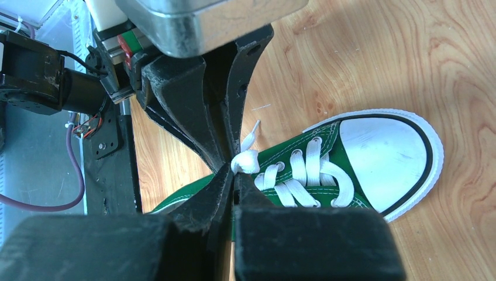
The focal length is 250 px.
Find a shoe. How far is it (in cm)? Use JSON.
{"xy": [362, 161], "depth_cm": 17.6}
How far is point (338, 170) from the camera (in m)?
0.180
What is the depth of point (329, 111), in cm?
23.5
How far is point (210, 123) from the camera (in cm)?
14.6
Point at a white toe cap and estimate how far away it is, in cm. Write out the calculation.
Location: (385, 146)
Opposite edges: (371, 117), (405, 194)
Size in pixels = sqrt((405 - 371)^2 + (194 - 117)^2) = 84 px
True size: about 5.7 cm
Distance from the camera = focal length * true size / size in pixels = 250 * 5.7 / 84 = 17.0 cm
